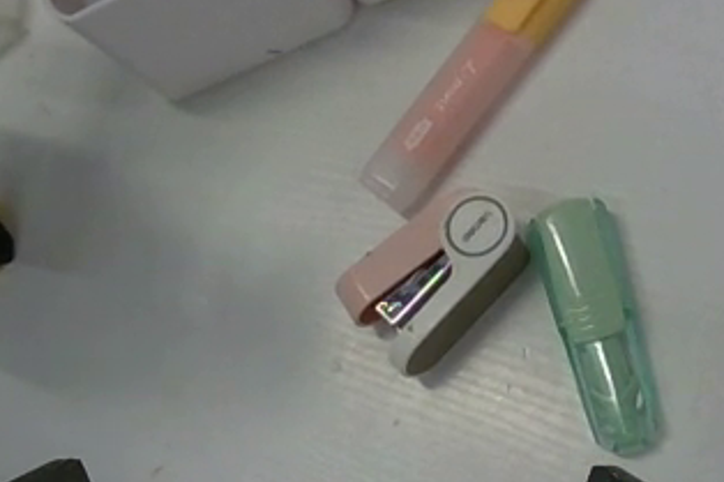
The physical width of the green highlighter comes out to 1.0 in.
Measured end to end, the green highlighter is approximately 3.3 in.
